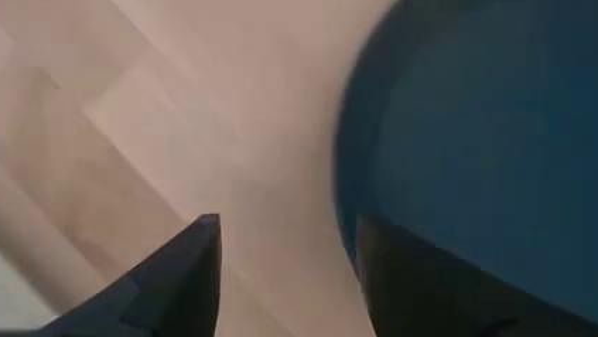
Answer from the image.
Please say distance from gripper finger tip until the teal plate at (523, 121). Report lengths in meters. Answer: The teal plate at (523, 121) is 0.148 meters away.
